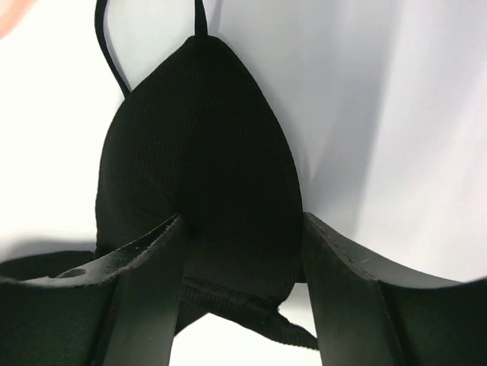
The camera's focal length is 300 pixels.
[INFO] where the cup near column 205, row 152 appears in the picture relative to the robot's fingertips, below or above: Above.
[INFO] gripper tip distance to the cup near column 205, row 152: 3.8 cm.
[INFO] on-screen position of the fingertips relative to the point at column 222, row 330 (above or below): Above.
